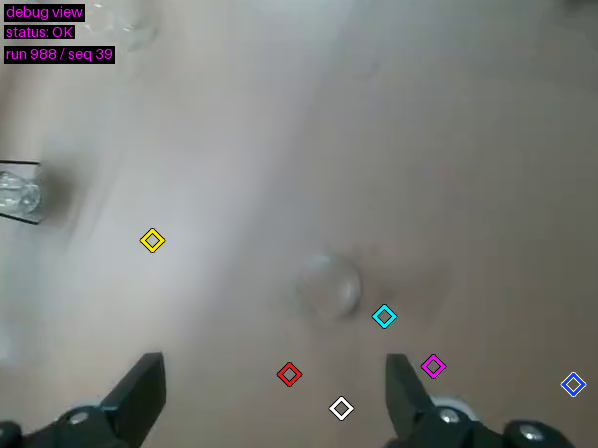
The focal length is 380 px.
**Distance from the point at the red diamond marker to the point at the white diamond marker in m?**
They're about 0.079 m apart.

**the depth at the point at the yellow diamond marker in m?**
0.585 m, roughly.

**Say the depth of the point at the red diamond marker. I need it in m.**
Close to 0.495 m.

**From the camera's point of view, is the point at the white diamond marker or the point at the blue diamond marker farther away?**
the point at the white diamond marker

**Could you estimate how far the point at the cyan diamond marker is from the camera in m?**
Its depth is about 0.461 m.

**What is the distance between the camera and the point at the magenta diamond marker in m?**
It's roughly 0.438 m from the lens.

